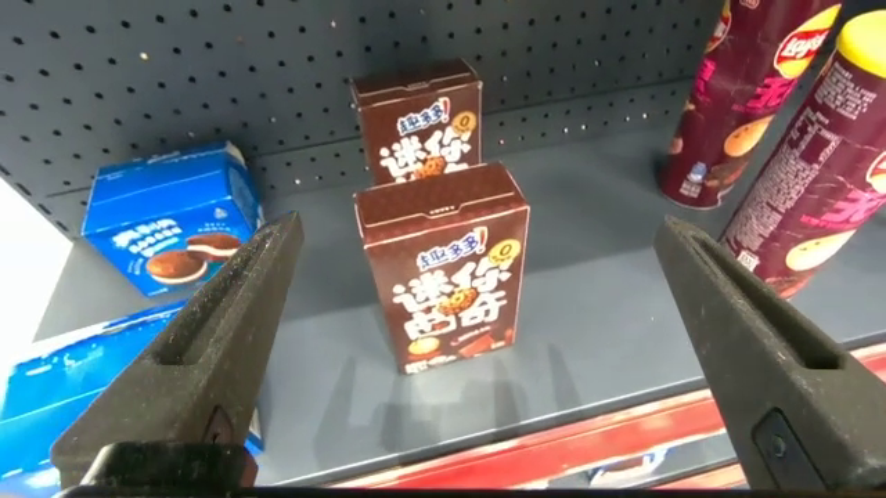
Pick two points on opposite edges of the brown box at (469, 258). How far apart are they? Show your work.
Actual span ≈ 9.6 cm
Endpoints: (376, 285), (525, 242)
Span in the image = sqrt((525 - 376)^2 + (285 - 242)^2) = 155 px
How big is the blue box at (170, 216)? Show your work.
Actual span ≈ 12.0 cm
Endpoints: (157, 157), (185, 285)
Span in the image = sqrt((185 - 157)^2 + (285 - 157)^2) = 131 px
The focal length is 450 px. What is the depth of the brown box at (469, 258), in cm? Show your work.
Distance = focal length * actual span / span in the image = 450 * 9.6 / 155 = 27.9 cm
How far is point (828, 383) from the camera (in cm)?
7.3
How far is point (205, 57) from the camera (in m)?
0.382
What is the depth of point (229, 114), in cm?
42.4
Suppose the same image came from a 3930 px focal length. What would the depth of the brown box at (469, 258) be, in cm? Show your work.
Distance = focal length * actual span / span in the image = 3930 * 9.6 / 155 = 243.4 cm
